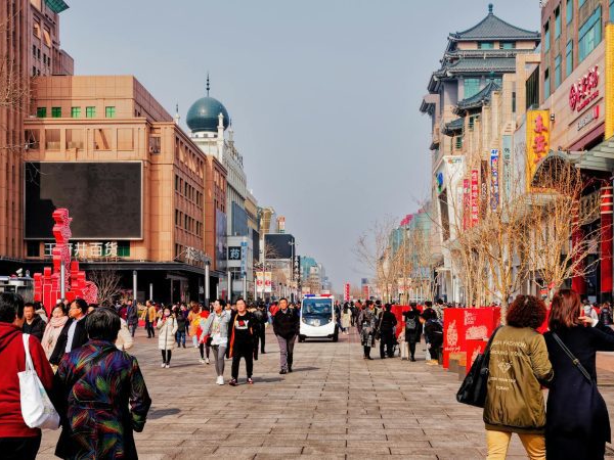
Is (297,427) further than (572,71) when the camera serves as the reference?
No

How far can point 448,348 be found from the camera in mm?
22715

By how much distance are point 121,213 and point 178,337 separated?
44.1 metres

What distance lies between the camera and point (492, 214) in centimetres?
3418

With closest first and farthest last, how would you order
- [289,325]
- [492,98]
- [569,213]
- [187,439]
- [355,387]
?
[187,439]
[355,387]
[289,325]
[569,213]
[492,98]

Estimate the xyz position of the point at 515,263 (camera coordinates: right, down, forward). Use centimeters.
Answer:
(1277, 204, 6052)

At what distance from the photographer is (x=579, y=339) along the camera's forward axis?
6.56 meters

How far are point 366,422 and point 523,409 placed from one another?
5932 millimetres

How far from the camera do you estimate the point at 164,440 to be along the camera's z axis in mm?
10955

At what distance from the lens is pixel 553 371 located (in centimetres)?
655

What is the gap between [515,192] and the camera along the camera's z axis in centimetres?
3525

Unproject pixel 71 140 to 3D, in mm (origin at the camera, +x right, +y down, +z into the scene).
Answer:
(-19002, -7213, 79369)

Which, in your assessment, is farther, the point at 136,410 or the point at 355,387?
the point at 355,387

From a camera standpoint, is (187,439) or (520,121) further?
(520,121)

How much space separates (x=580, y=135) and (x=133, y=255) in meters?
44.7

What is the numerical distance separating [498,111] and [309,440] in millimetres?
61981

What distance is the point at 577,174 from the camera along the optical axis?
38977 mm

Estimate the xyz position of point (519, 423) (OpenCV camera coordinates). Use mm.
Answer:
(1425, 1301, 6622)

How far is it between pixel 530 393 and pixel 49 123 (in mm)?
76553

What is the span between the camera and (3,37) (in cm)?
7042

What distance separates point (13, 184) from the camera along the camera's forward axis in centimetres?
7542

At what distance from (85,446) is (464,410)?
8.85m

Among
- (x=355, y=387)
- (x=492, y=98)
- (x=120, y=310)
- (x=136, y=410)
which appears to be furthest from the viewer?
(x=492, y=98)
